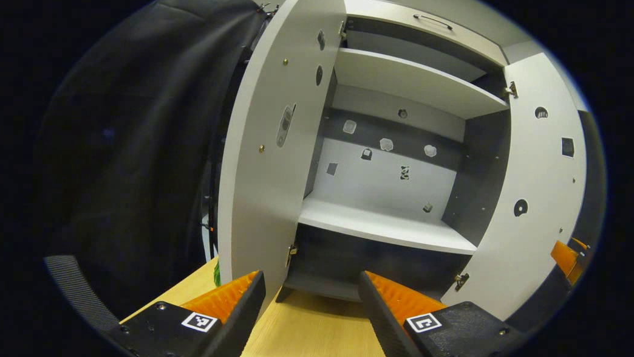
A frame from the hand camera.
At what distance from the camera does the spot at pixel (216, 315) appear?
2.6 inches
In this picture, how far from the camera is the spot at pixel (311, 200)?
22.5 inches
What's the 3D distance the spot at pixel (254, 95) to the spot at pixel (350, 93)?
24.0 inches
